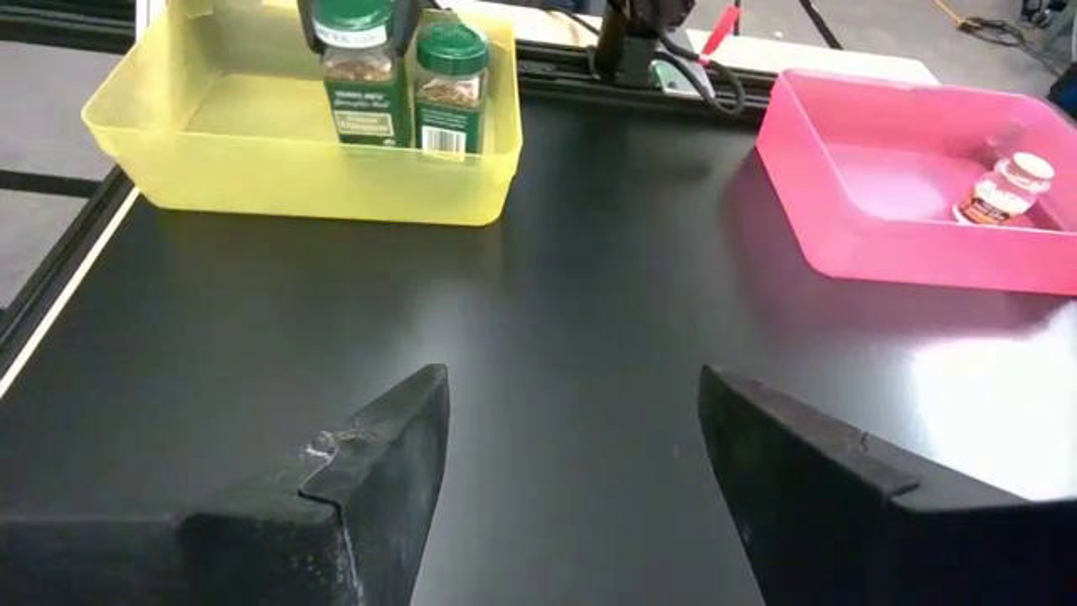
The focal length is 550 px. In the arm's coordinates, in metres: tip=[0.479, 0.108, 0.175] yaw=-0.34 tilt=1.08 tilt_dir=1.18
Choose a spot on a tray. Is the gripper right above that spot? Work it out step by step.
Tray: pixel (337, 182)
Spot straight below the gripper: (516, 605)
Error right in the image ~ -0.122 m
Error up in the image ~ 0.222 m
Image right, in the arm's axes = (cos(yaw), sin(yaw)) = (cos(-0.34), sin(-0.34)) = (0.943, -0.333)
Image up, in the arm's axes = (-sin(yaw), cos(yaw)) = (0.333, 0.943)
Move = error right * image right + error up * image up = -0.122 * (0.943, -0.333) + 0.222 * (0.333, 0.943) = (-0.041, 0.250) m
New position = tip + move = (0.479, 0.108) + (-0.041, 0.250) = (0.438, 0.358) m
Length of the move = sqrt((-0.041)**2 + 0.250**2) = 0.253 m
Lined up (within 0.02 m)? 0.253 >= 0.02, so no
